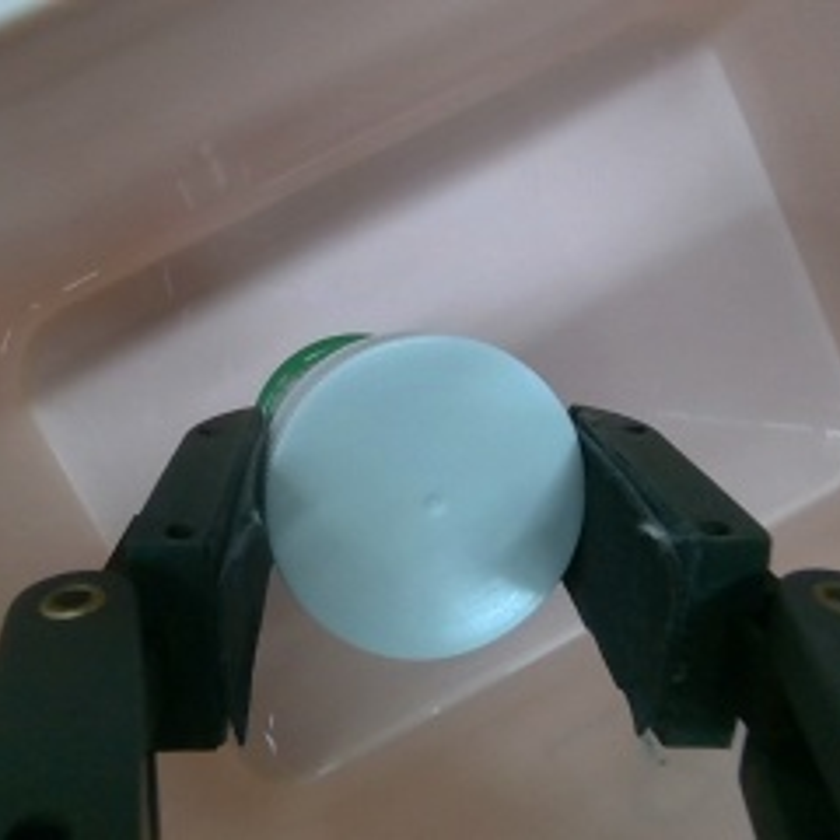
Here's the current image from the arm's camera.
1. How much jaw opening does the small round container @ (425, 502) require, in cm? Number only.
3.9
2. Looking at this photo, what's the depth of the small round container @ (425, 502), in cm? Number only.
9.3
